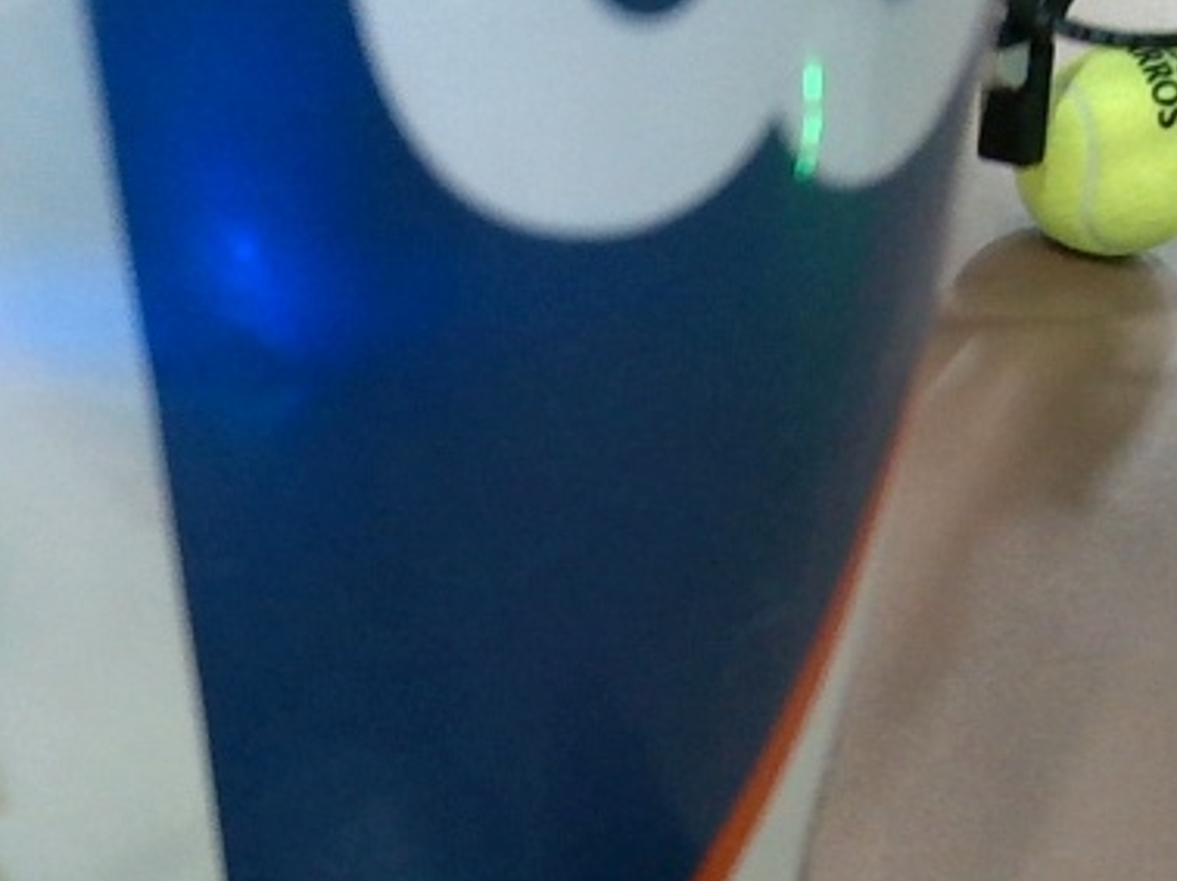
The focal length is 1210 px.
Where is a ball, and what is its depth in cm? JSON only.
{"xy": [1141, 144], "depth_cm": 36.3}
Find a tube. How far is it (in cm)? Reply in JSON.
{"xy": [397, 484], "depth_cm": 5.8}
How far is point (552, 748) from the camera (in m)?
0.067
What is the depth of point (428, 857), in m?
0.067
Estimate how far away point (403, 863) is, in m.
0.066
